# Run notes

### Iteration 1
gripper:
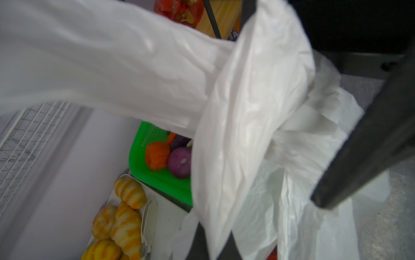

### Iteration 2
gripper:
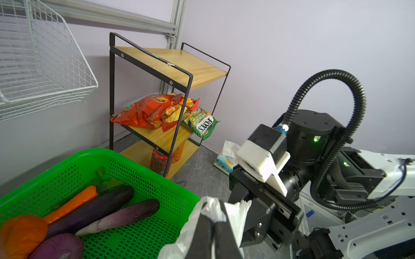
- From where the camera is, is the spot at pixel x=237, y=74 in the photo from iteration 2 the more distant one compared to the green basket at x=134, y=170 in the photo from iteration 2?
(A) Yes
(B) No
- A
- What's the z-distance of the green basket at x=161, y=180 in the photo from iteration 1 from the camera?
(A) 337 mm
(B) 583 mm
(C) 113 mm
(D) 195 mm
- A
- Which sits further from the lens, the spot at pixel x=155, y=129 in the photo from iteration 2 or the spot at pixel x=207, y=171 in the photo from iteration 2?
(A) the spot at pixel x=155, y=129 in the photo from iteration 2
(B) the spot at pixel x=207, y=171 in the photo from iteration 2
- B
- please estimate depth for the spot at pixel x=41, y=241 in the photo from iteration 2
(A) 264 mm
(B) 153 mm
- A
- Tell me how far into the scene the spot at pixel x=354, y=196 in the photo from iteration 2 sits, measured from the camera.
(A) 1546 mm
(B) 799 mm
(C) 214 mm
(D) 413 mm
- C
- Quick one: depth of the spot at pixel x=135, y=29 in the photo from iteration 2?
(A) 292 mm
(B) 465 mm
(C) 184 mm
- B
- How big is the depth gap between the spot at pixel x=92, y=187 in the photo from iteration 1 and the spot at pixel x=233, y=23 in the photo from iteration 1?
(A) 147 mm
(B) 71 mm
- A
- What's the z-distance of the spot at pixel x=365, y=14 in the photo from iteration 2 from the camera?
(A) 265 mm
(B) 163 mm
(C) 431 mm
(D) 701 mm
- C
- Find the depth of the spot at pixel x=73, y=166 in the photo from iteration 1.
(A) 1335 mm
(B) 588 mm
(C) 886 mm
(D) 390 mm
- D
